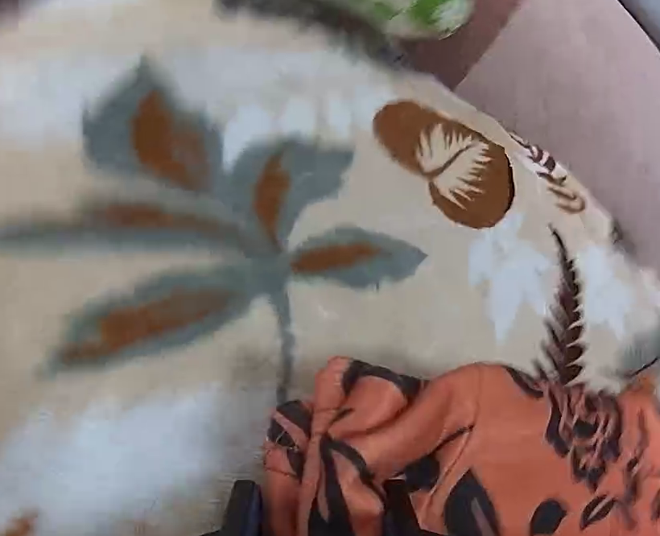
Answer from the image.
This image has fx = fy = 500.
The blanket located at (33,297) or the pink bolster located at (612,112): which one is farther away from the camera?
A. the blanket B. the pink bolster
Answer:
B
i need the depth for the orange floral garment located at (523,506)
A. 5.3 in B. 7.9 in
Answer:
A
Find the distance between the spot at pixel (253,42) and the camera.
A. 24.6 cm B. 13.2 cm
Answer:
A
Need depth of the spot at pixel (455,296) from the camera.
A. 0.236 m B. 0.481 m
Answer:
A
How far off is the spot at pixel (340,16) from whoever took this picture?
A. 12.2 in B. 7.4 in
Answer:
A
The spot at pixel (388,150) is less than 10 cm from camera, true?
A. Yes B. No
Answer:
B
